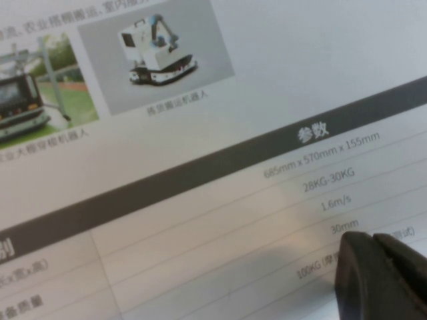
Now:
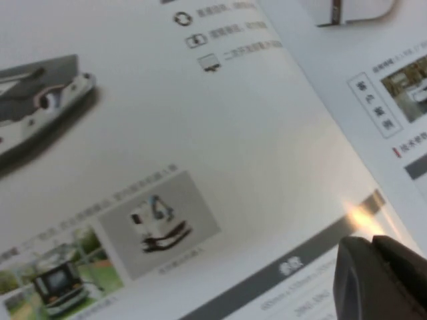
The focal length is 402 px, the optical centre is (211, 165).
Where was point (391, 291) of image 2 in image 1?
on the gripper
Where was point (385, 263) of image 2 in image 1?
on the gripper
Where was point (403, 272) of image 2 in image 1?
on the gripper
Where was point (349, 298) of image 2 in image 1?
on the gripper
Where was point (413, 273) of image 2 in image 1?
on the gripper
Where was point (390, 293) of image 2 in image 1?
on the gripper
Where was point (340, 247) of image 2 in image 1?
on the gripper
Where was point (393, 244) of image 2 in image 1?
on the gripper
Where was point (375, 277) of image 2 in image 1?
on the gripper
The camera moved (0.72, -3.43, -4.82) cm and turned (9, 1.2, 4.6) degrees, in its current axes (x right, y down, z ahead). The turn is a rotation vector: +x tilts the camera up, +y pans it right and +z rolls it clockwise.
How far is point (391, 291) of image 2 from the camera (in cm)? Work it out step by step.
Same point in image 1: it moves with the camera, so can't triangulate
Estimated depth ~ 8.1 cm
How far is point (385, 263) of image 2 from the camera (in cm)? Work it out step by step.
Same point in image 1: it moves with the camera, so can't triangulate
Estimated depth ~ 9.4 cm
